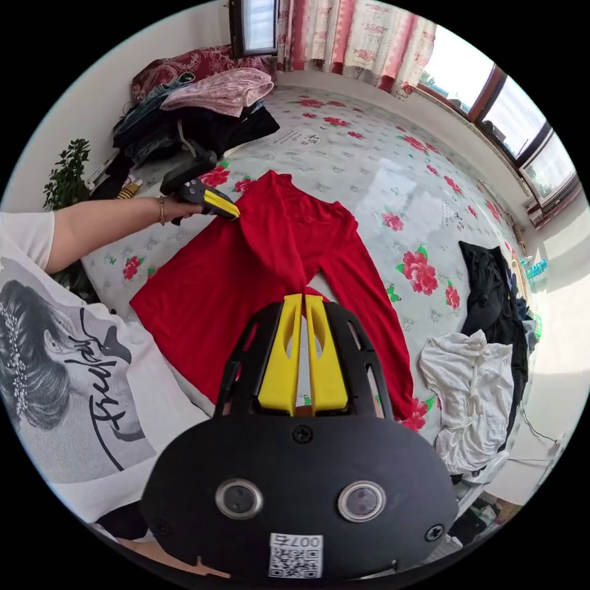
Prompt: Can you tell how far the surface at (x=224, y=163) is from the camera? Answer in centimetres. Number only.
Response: 72.6

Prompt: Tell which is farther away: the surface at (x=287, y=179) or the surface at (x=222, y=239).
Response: surface at (x=287, y=179)

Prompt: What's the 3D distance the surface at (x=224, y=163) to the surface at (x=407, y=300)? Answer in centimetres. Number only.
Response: 112.9

